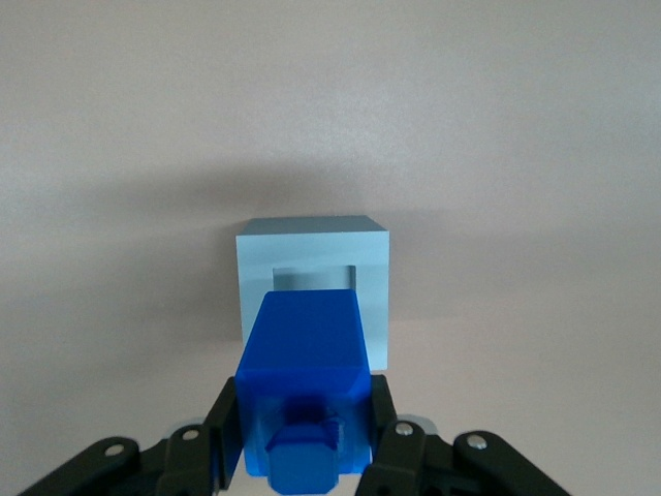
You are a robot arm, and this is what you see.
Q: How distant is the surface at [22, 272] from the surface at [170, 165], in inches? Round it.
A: ~6 in
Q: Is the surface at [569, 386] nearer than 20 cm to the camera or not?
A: nope
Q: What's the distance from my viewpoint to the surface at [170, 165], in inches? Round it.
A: ~12 in
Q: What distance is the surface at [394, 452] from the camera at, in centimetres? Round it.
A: ~10 cm
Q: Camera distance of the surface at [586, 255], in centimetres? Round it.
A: ~34 cm
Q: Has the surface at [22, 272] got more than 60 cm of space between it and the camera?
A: nope
